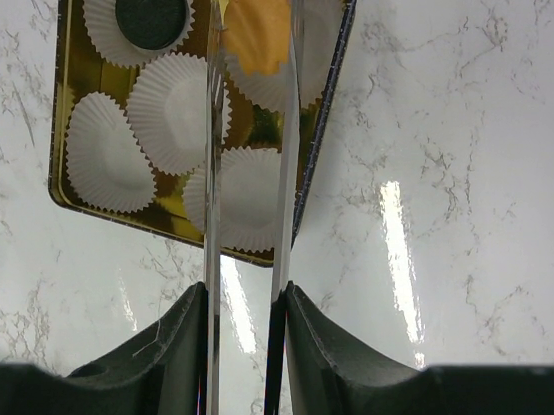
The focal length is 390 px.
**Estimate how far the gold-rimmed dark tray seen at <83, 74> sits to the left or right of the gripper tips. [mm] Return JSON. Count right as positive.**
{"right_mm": -107}

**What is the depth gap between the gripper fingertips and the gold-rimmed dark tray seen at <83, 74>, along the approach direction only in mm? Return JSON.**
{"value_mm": 172}

